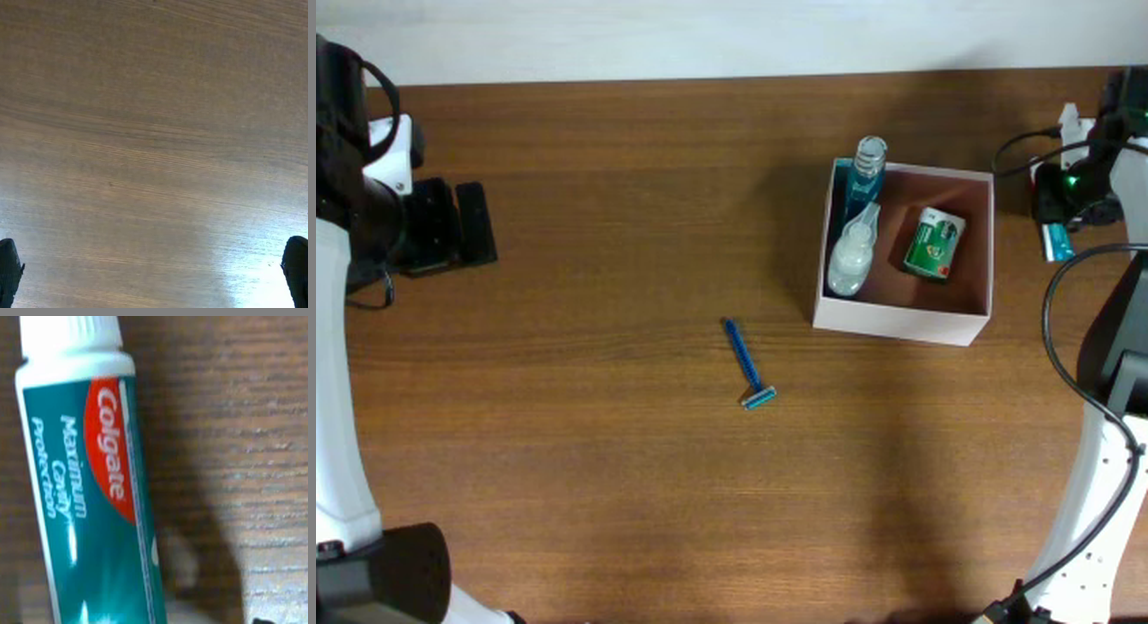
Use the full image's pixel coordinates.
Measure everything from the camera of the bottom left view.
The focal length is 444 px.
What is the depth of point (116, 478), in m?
0.08
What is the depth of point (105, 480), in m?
0.08
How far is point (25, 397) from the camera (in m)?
0.08
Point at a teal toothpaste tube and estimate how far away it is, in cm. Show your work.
Position in the image: (89, 501)
Endpoints: (34, 497), (146, 482)
Size in pixels = √((146 − 34)² + (497 − 482)²) = 113 px
Actual size ≈ 2.0 cm
Distance = focal length × actual size ÷ size in pixels = 444 × 2.0 ÷ 113 = 7.9 cm
